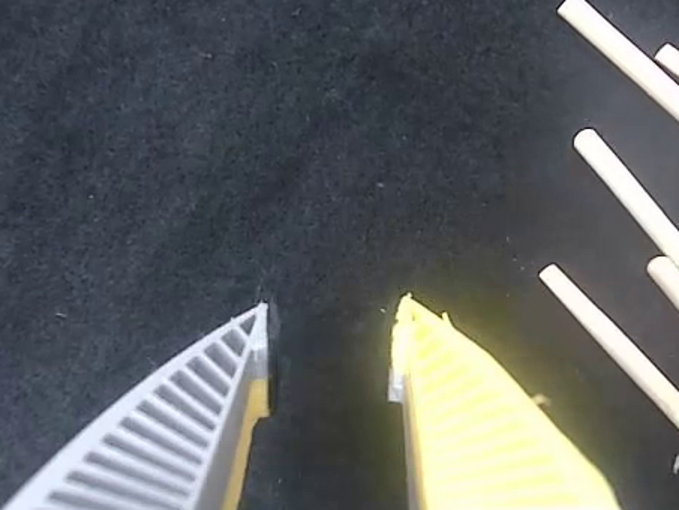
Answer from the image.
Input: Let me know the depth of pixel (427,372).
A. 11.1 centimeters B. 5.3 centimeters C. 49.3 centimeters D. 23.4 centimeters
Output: A.
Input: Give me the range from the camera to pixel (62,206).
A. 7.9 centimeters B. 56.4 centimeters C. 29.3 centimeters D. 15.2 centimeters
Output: D.
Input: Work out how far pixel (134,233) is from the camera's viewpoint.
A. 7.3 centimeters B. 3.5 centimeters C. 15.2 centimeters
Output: C.
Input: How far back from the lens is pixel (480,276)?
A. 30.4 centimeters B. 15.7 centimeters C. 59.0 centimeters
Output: B.
